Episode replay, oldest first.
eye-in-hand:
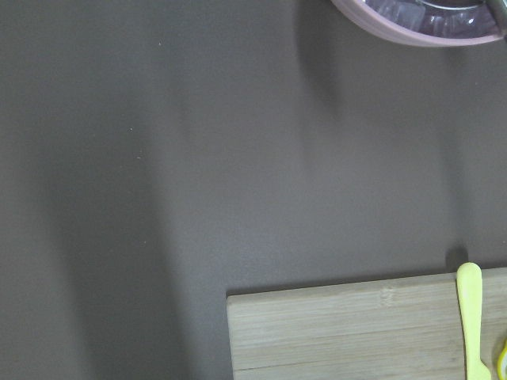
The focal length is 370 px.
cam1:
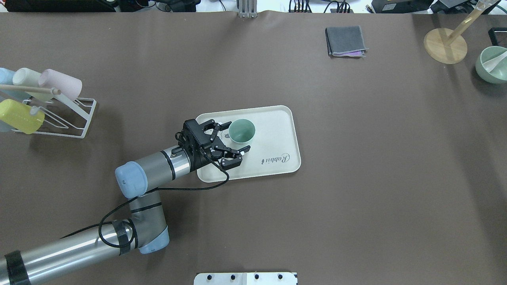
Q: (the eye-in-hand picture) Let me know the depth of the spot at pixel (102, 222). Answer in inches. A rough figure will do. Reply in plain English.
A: It's about 13 in away.
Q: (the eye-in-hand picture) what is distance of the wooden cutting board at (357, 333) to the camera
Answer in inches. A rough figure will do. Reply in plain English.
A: Close to 13 in.
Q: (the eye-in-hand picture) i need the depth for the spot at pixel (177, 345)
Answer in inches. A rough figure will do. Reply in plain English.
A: Maybe 13 in.
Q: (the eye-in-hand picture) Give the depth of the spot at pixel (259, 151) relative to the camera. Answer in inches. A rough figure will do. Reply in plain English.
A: 13 in, roughly.
